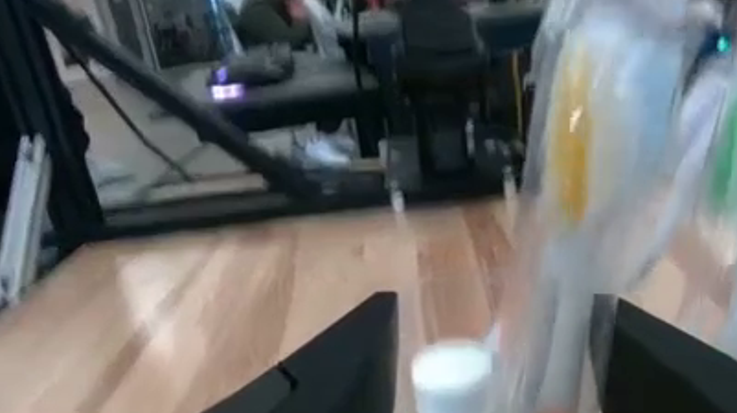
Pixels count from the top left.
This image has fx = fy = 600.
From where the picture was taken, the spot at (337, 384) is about 7 cm away.
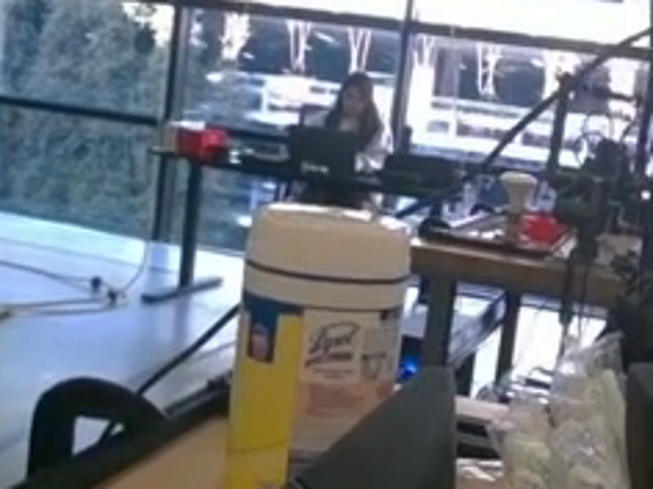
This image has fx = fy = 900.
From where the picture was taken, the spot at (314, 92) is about 493 cm away.
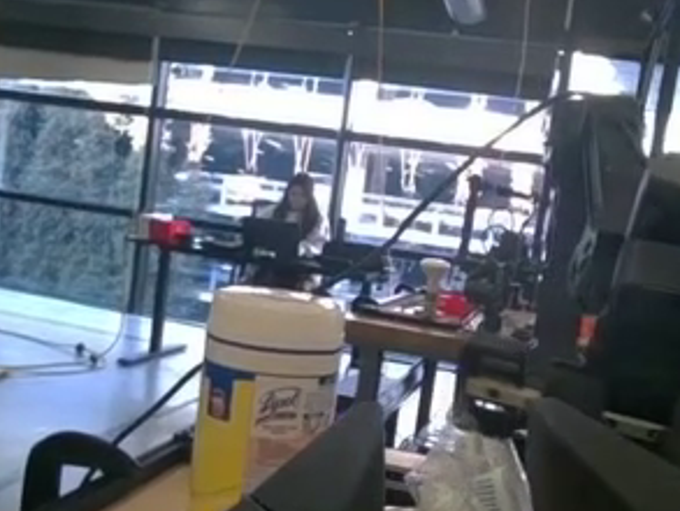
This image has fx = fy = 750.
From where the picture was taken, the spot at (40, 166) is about 534 cm away.
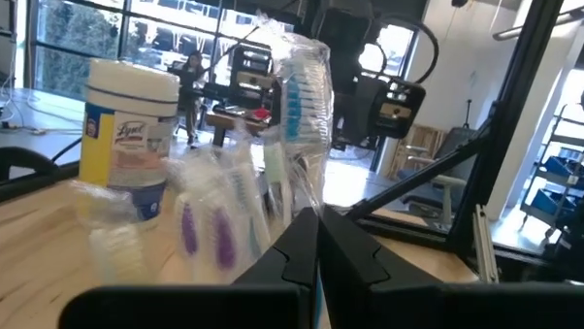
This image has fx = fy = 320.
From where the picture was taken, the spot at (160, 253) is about 39 cm away.
